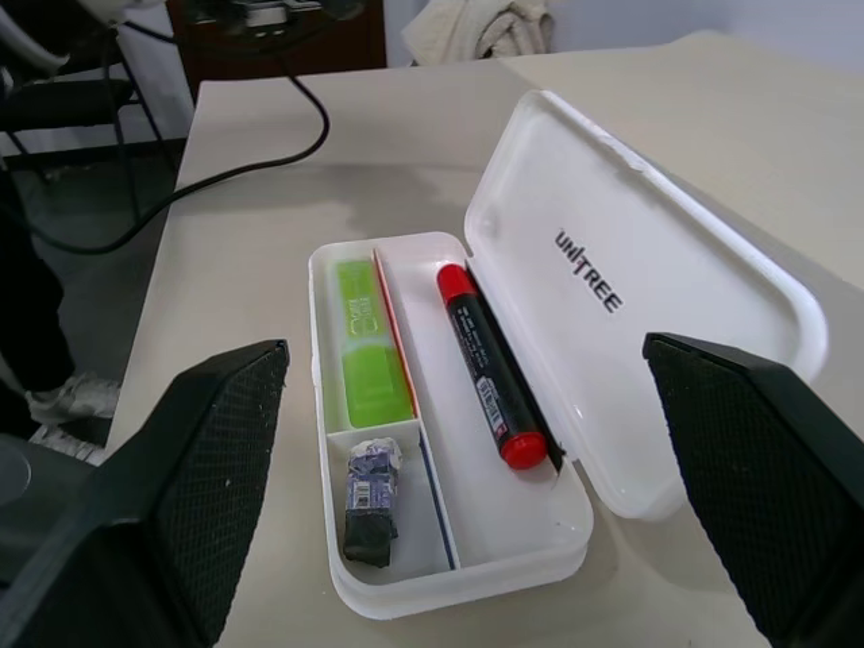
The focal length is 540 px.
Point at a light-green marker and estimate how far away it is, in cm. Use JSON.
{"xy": [366, 339], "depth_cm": 23.9}
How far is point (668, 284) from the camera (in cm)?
17.1
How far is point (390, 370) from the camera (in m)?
0.22
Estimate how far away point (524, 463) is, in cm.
19.9
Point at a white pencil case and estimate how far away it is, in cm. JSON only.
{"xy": [593, 289], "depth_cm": 20.6}
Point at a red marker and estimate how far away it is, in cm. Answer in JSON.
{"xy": [489, 369], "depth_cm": 22.3}
